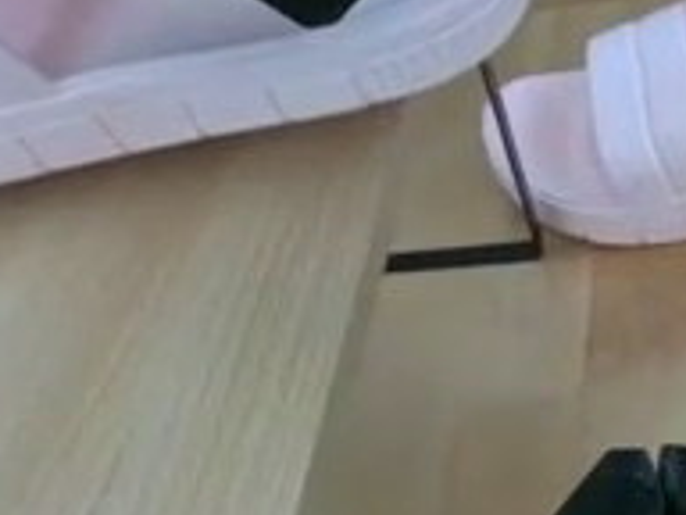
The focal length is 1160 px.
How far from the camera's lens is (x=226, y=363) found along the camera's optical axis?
28.9cm

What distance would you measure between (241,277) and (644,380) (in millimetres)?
181

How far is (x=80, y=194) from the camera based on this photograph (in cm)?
36.1

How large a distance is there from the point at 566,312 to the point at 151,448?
226 millimetres

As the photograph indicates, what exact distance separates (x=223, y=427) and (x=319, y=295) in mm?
43

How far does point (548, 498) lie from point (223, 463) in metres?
0.171

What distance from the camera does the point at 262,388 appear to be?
0.279m

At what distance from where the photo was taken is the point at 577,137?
1.581 feet

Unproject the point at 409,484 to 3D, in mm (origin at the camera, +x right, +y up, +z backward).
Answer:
(26, -84, -426)

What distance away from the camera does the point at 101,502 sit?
0.271 m

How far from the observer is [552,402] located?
16.89 inches

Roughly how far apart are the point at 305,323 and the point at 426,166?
0.902 feet

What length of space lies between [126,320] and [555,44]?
0.341 meters

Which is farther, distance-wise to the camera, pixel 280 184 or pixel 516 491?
pixel 516 491

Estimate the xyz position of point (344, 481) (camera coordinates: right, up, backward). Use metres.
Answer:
(0.002, -0.084, -0.439)

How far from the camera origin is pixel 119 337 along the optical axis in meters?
0.309

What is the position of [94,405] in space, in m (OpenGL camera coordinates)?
(-0.058, -0.036, -0.294)

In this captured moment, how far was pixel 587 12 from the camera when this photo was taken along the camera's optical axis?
0.596 m

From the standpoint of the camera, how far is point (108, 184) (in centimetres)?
36.1
